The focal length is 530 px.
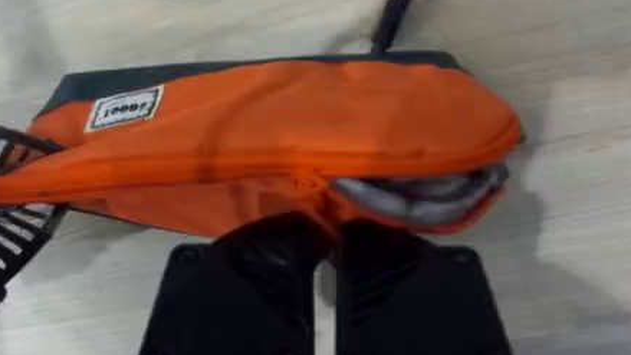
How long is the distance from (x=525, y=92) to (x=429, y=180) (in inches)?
3.45

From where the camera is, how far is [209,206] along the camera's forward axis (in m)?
0.218

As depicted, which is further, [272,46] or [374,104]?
[272,46]

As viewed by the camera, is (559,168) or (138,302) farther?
(138,302)

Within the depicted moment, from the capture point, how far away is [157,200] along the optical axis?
0.224m

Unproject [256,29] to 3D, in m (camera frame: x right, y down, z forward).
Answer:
(-0.030, -0.076, 0.271)

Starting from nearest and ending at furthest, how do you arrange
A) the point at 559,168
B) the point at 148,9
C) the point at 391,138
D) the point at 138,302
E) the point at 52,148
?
the point at 391,138 → the point at 52,148 → the point at 559,168 → the point at 148,9 → the point at 138,302

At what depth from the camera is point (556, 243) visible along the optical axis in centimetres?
26.0

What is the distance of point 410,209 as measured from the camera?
19.7cm

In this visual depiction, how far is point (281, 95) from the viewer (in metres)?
0.214

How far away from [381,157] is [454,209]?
36 mm

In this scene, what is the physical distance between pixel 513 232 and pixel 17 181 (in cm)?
22.5

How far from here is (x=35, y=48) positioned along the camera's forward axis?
11.60 inches

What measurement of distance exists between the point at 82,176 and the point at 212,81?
0.065 metres

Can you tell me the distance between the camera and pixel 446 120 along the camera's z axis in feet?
0.669

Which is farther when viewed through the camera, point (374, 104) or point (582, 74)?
point (582, 74)

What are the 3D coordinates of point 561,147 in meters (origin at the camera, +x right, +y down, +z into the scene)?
(0.119, -0.015, 0.253)

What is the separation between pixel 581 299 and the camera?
0.262 meters

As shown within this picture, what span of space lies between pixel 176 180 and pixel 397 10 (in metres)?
0.130

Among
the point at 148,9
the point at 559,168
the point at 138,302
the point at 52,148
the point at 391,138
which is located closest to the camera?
the point at 391,138

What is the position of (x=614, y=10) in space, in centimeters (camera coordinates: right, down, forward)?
(13.8, -7.7, 24.0)

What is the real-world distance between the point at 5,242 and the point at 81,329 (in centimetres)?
11.8

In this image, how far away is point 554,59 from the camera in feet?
0.814
